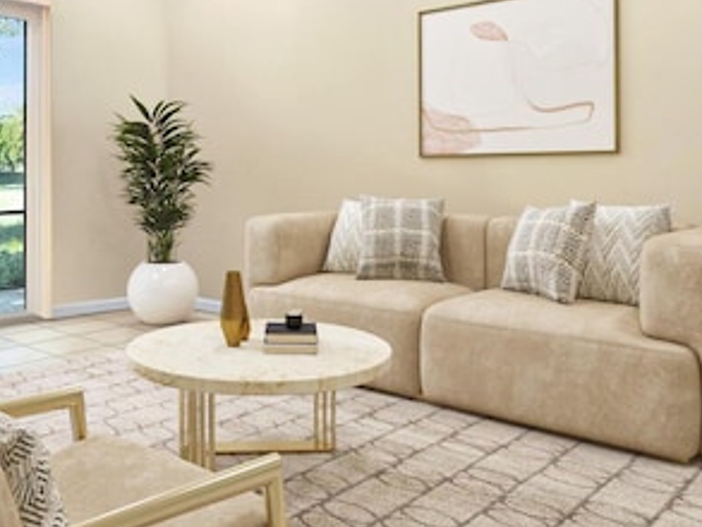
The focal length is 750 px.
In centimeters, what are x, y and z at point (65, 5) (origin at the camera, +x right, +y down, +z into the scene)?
(-219, -198, 531)

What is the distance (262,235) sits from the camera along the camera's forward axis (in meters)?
4.41

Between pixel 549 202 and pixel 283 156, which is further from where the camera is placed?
pixel 283 156

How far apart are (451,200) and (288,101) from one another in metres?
1.49

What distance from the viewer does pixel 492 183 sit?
4.52m

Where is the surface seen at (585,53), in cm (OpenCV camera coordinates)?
(123, -114, 410)

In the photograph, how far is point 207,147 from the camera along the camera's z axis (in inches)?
232

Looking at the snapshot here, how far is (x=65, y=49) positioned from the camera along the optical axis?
534 centimetres

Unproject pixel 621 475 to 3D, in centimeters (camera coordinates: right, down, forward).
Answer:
(96, 75, 303)

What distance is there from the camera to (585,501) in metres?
2.79

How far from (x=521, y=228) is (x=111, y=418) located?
2.20m

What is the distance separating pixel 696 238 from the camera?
313 centimetres

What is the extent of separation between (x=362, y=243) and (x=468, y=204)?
0.73 meters

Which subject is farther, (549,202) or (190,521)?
(549,202)

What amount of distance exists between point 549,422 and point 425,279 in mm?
1114

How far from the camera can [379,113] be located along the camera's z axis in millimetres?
4937

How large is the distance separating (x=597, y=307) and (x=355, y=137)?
210 cm

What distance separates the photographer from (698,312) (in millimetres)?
3065

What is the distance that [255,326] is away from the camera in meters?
3.17

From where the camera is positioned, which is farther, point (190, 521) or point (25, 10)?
point (25, 10)

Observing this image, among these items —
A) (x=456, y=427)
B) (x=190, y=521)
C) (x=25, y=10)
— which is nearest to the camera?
(x=190, y=521)

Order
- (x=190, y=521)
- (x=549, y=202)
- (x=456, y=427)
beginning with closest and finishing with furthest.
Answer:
(x=190, y=521) → (x=456, y=427) → (x=549, y=202)

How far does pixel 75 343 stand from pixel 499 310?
109 inches
